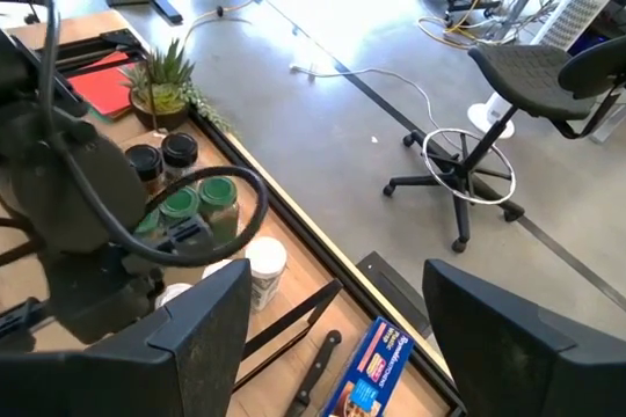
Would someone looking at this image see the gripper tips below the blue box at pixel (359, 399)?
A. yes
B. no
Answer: B
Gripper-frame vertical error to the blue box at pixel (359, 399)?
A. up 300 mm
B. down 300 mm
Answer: B
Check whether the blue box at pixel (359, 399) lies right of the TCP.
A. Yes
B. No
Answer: A
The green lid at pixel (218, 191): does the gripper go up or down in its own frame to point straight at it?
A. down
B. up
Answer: A
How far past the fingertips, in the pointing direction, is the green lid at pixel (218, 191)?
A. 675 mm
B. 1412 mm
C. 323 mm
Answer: C
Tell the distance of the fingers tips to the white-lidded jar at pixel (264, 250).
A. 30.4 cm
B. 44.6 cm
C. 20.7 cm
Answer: A
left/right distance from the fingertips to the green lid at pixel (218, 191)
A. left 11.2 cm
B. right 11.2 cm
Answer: A
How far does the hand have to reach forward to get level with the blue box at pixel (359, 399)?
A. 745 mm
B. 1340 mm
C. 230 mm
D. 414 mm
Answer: C
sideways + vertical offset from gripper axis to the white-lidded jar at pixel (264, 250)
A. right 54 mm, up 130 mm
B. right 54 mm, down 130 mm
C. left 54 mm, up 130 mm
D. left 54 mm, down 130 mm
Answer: D
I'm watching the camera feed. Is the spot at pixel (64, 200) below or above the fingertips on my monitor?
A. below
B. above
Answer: B
